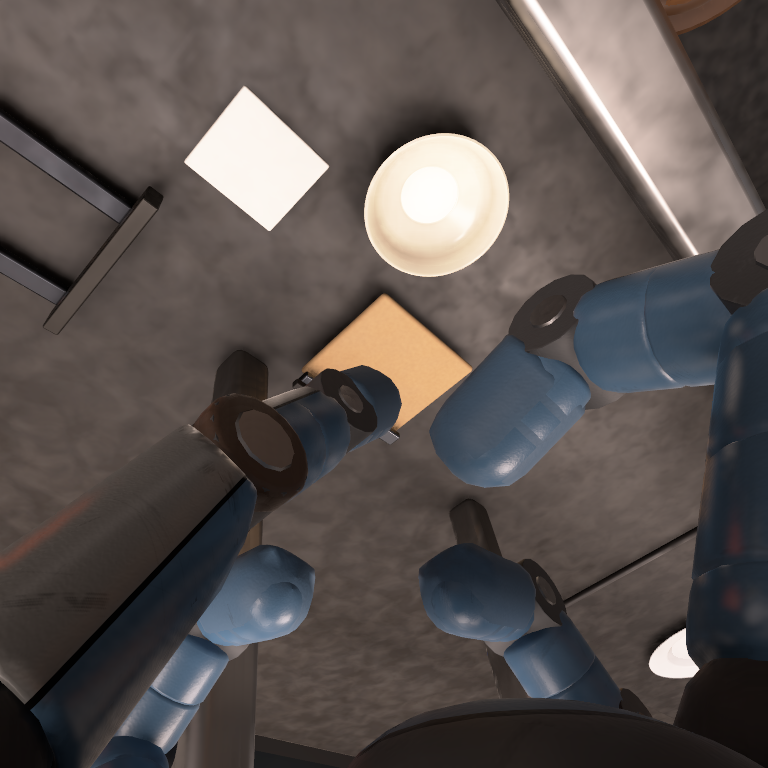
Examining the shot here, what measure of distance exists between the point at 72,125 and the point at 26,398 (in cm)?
33.1

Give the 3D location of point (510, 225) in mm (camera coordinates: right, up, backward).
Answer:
(136, 170, -612)

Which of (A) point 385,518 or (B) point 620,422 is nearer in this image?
(B) point 620,422

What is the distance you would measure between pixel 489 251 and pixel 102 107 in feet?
1.296

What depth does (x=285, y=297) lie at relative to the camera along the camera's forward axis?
630mm

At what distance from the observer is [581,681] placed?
0.479ft

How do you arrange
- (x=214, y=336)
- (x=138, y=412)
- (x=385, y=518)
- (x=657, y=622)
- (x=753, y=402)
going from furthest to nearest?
(x=657, y=622)
(x=385, y=518)
(x=138, y=412)
(x=214, y=336)
(x=753, y=402)

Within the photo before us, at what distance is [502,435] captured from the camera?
0.352 ft

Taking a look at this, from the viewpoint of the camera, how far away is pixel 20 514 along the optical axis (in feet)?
2.577

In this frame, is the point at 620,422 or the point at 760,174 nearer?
the point at 620,422

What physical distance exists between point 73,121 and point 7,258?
14.7cm

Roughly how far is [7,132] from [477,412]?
538 millimetres

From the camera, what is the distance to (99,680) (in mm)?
56

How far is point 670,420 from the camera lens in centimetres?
84.3

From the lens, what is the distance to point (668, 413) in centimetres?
83.3

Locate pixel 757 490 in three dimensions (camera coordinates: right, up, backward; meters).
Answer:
(0.038, -0.011, -0.059)

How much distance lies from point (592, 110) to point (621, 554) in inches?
32.81

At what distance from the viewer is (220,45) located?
0.475m

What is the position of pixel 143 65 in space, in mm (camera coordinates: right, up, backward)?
(-201, 266, -476)

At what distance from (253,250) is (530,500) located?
59.3 centimetres

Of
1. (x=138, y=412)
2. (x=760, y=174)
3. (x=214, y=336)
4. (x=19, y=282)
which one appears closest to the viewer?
(x=19, y=282)

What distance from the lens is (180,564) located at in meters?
0.071
